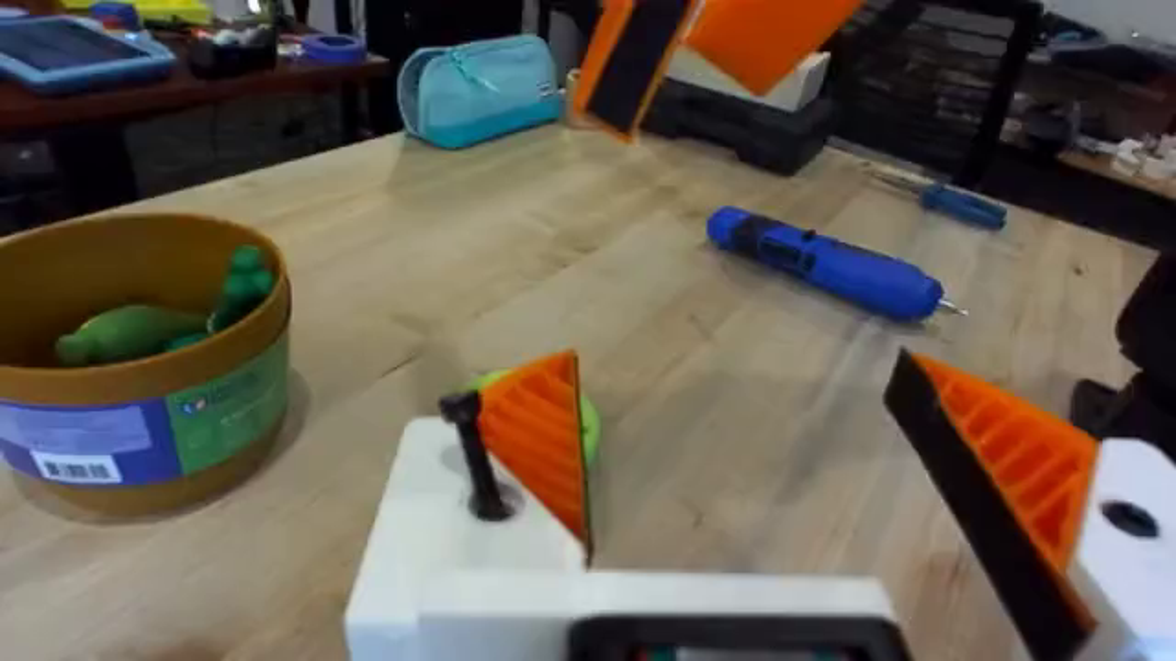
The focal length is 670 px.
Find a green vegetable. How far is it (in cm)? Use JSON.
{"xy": [157, 329], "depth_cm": 34.2}
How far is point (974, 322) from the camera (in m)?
0.58
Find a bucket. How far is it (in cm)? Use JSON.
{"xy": [140, 397], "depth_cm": 27.1}
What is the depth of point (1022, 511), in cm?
15.0
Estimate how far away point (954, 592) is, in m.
0.34
